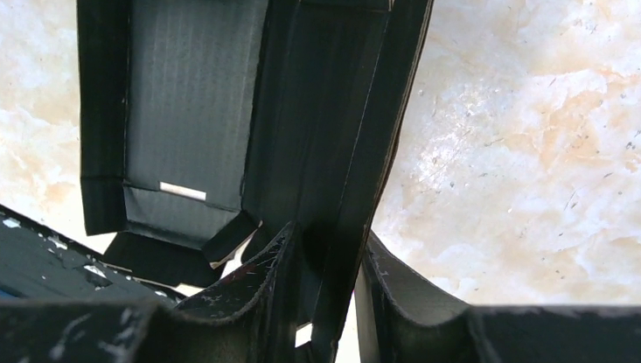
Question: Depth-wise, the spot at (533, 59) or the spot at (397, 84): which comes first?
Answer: spot at (397, 84)

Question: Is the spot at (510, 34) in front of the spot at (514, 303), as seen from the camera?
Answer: yes

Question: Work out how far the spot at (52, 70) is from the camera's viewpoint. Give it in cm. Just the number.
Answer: 21.8

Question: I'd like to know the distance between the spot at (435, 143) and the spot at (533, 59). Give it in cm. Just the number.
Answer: 6.3

